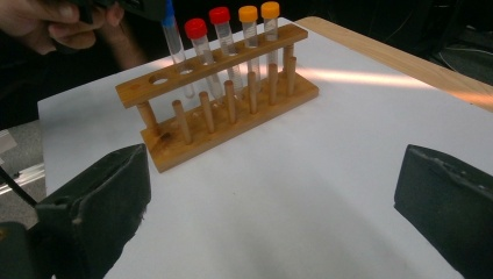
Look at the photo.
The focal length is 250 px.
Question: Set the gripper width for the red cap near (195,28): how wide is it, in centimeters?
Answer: 2.1cm

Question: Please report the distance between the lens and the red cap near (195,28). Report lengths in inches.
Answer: 9.8in

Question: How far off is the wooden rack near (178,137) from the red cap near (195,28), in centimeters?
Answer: 12.7cm

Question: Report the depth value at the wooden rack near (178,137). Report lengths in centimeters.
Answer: 30.7cm

